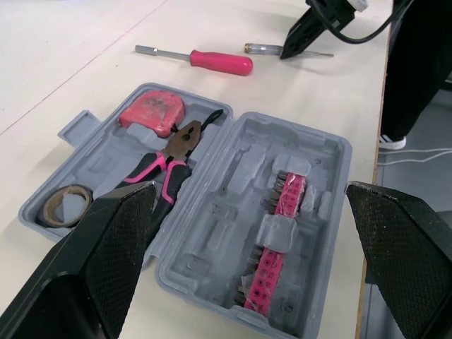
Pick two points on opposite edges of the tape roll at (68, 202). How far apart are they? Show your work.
True size: about 4.2 cm
Edge pixels: (50, 226), (81, 186)
Apparent size = sqrt((81 - 50)^2 + (226 - 186)^2) = 51 px
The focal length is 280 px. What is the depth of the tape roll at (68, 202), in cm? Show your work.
Depth = focal length * true size / apparent size = 280 * 4.2 / 51 = 23.1 cm
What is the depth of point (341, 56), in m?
0.416
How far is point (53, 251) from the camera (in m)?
0.061
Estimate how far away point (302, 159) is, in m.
0.271
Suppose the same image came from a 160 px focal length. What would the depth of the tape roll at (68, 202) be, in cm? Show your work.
Depth = focal length * true size / apparent size = 160 * 4.2 / 51 = 13.2 cm
